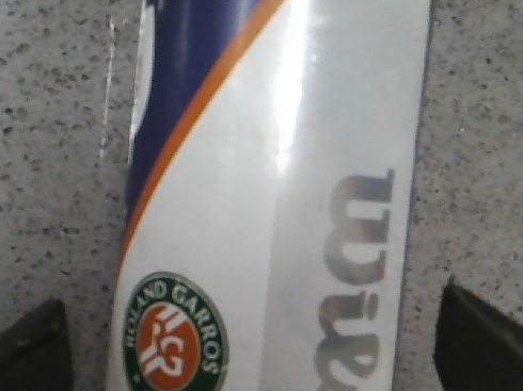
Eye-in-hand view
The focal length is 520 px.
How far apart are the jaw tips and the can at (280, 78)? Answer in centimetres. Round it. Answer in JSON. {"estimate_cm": 6}
